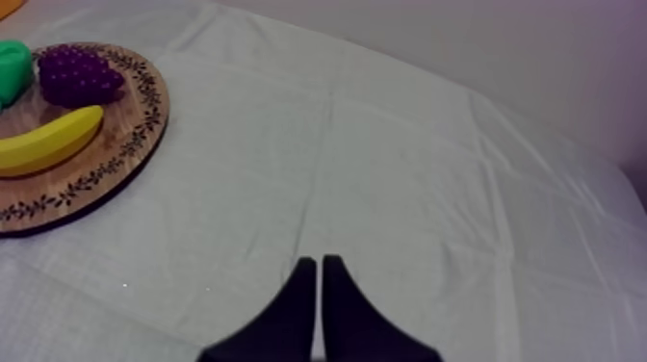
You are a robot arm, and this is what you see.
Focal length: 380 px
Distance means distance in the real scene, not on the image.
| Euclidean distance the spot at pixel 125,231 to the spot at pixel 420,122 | 386mm |
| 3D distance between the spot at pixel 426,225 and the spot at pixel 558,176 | 310mm |
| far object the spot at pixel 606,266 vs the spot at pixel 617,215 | The spot at pixel 617,215 |
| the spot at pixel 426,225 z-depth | 365mm |
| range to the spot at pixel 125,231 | 275mm |
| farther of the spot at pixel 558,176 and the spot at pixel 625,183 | The spot at pixel 625,183 |
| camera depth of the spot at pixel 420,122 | 498mm |
